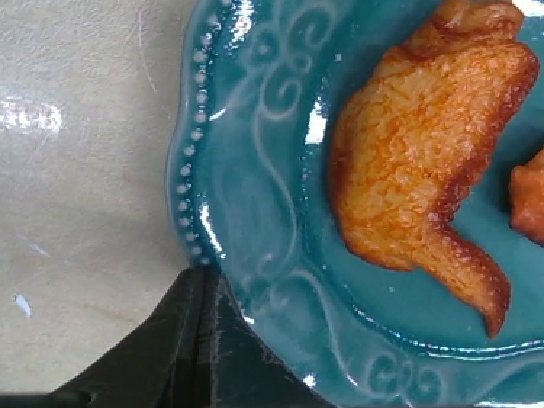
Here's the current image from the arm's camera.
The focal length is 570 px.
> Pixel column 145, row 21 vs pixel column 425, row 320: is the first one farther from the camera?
no
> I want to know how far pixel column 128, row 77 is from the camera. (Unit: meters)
0.146
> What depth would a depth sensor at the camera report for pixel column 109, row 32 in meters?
0.141
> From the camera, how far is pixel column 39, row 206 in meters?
0.155
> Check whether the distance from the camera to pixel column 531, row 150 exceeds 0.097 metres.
yes
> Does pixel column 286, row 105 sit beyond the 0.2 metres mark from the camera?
no
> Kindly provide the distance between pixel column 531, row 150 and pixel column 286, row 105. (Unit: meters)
0.072
